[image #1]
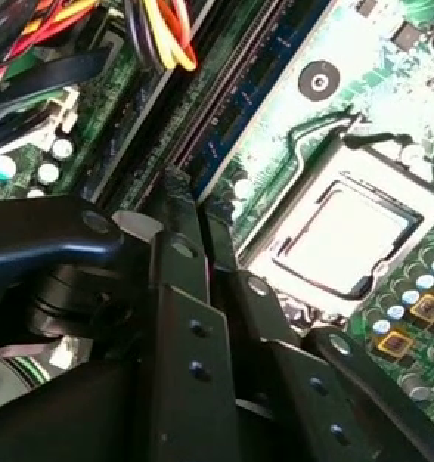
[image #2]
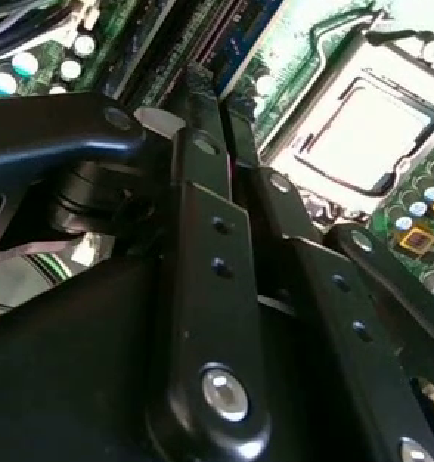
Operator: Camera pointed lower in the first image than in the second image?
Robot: No
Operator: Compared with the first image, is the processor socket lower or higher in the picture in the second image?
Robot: Higher
